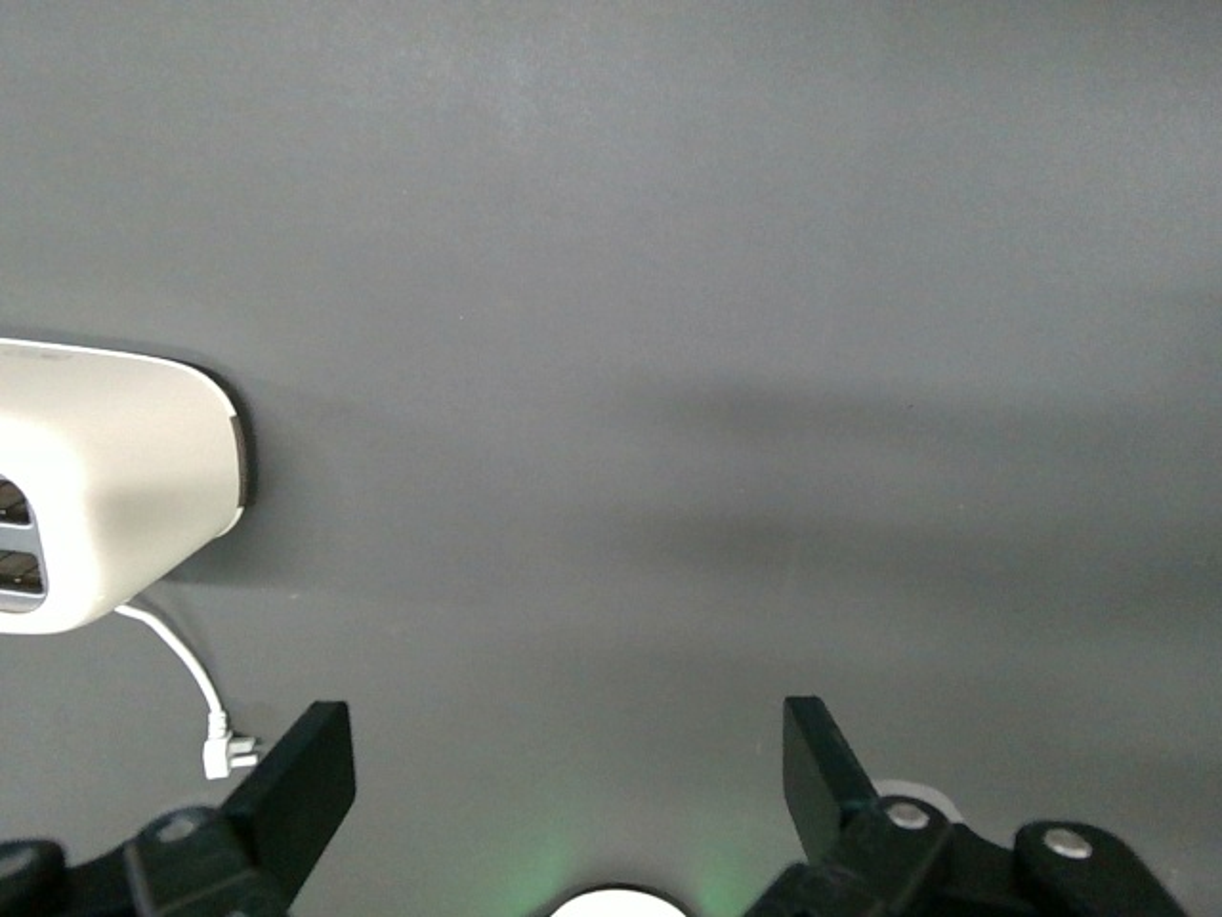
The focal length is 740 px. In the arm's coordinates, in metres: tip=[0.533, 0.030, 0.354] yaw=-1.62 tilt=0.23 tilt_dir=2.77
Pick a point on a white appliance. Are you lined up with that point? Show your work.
White appliance: pixel (117, 490)
Going straight down, the gripper lands at: (640, 396)
Error right in the image ≈ -0.281 m
Error up in the image ≈ -0.022 m
Image right, in the arm's axes = (cos(yaw), sin(yaw)) = (cos(-1.62), sin(-1.62)) = (-0.049, -0.999)
Image up, in the arm's axes = (-sin(yaw), cos(yaw)) = (0.999, -0.049)
Move = error right * image right + error up * image up = -0.281 * (-0.049, -0.999) + (-0.022) * (0.999, -0.049) = (-0.008, 0.282) m
Target = tip + move = (0.533, 0.030) + (-0.008, 0.282) = (0.525, 0.312) m
Distance to move = sqrt((-0.008)^2 + 0.282^2) = 0.282 m
Lined up (within 0.02 m)? 0.282 >= 0.02, so no
